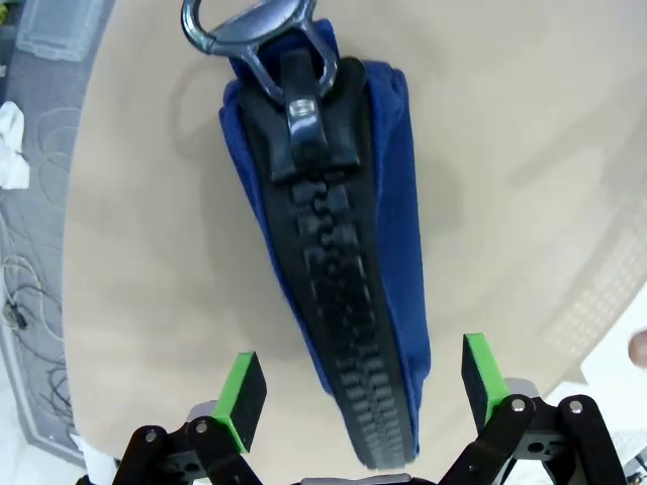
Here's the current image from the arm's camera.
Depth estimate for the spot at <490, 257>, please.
Around 8.3 inches.

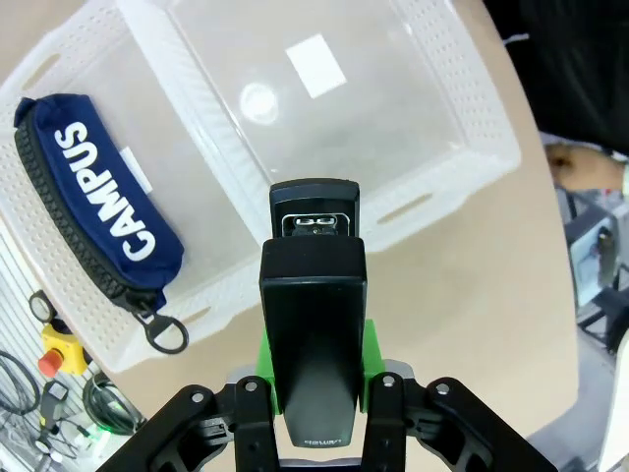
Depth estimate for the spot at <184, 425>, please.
Around 3.3 inches.

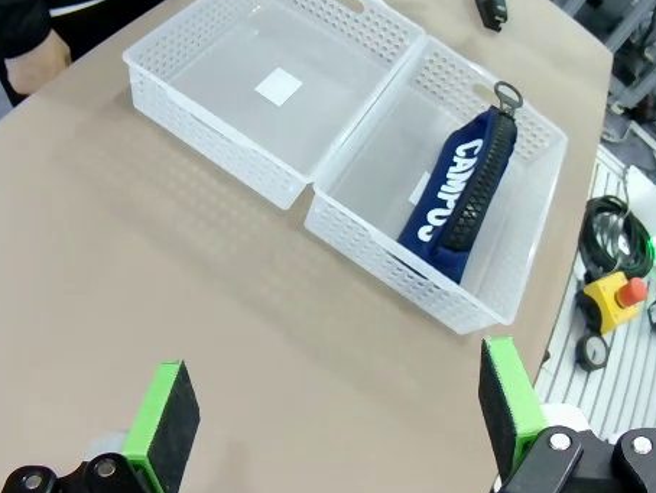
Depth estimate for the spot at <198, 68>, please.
Around 21.4 inches.

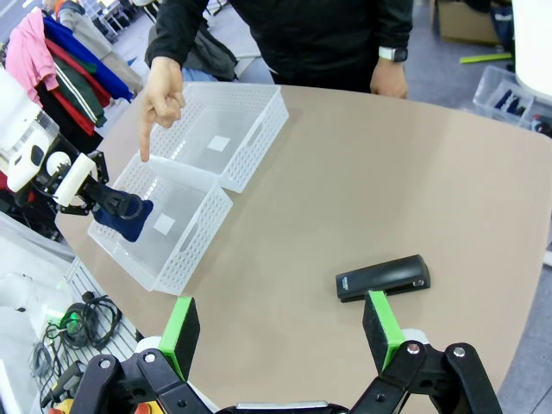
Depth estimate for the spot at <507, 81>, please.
Around 52.4 inches.

